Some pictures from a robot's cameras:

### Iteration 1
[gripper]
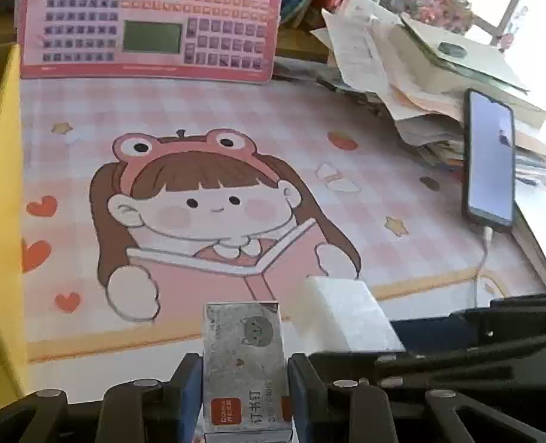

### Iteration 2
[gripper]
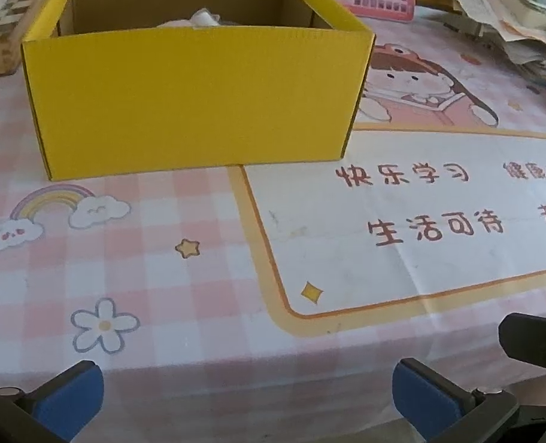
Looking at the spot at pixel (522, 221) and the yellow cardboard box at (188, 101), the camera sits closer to the yellow cardboard box at (188, 101).
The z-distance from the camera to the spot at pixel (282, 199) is 33.5 cm.
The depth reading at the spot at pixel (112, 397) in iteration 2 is 22.8 cm.
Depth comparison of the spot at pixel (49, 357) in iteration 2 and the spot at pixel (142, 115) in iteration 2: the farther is the spot at pixel (142, 115) in iteration 2.
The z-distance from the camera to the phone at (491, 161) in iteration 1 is 46.6 cm.
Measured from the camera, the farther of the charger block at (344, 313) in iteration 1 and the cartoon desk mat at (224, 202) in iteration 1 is the cartoon desk mat.
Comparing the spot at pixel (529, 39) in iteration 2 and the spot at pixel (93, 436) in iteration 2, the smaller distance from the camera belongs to the spot at pixel (93, 436) in iteration 2.
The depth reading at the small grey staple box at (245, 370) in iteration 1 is 14.5 cm.
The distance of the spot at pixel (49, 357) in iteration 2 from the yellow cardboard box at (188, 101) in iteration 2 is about 19.0 cm.
